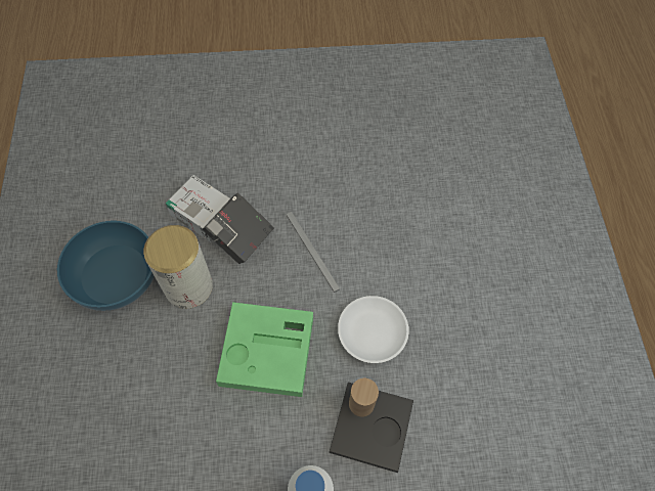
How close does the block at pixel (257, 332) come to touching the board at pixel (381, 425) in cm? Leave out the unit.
5.1

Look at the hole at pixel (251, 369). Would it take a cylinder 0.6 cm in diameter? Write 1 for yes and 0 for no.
1

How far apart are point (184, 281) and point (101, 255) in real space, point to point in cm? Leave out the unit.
17.6

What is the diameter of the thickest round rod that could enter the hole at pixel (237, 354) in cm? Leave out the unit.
2.9

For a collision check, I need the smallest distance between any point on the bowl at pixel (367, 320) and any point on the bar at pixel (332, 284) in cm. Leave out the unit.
3.2

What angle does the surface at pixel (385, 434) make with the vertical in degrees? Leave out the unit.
90

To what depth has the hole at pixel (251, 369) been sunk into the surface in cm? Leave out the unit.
0.5

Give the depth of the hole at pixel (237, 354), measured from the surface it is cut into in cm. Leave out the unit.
0.7

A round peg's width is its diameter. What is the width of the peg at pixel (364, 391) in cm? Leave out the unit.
3.2

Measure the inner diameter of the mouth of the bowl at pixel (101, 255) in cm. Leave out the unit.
12.3

